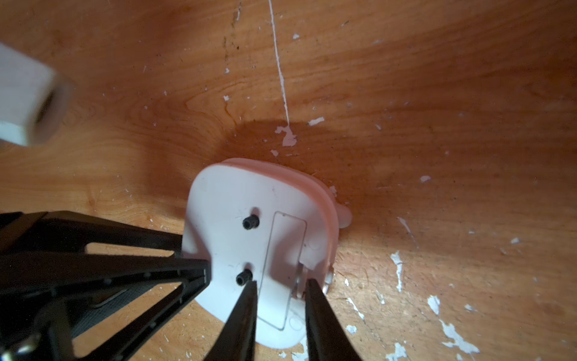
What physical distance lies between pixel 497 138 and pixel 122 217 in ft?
1.006

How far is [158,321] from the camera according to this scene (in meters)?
0.108

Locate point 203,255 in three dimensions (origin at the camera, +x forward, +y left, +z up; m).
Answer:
(0.126, 0.050, -0.046)

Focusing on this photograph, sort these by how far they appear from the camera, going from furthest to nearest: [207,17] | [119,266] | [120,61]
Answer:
[120,61] > [207,17] > [119,266]

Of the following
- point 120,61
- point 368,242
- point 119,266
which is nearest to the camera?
point 119,266

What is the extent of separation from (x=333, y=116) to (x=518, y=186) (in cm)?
9.8

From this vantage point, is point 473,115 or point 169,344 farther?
point 169,344

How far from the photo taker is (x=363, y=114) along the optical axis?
0.123m

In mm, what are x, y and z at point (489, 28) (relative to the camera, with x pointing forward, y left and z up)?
(100, -102, 68)

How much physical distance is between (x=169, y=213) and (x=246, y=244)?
0.116 m

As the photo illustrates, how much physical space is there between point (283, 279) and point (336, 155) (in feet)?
0.248

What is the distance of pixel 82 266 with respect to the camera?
0.279 feet

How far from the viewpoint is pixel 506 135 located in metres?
0.100

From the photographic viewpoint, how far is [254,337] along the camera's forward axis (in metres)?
0.087

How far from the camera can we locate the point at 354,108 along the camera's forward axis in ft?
0.409

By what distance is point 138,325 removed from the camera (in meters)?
0.102

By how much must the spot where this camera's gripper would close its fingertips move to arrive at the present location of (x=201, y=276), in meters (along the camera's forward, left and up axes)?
(0.027, 0.049, -0.006)

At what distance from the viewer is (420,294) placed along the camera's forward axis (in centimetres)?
11.9

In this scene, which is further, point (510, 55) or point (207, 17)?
point (207, 17)

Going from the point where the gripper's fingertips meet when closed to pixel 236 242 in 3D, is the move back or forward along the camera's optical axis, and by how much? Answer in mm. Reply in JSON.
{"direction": "forward", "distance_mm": 20}

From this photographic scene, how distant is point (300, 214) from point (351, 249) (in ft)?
0.176

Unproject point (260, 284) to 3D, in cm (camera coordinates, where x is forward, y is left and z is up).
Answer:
(11.0, 1.2, -5.4)

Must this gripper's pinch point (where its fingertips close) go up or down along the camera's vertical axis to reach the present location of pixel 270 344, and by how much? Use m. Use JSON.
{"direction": "down", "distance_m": 0.033}

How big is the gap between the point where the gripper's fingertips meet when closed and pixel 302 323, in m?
0.020

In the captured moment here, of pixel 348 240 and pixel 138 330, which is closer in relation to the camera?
pixel 138 330

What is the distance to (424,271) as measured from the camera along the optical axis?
117 mm

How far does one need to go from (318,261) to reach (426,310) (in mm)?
78
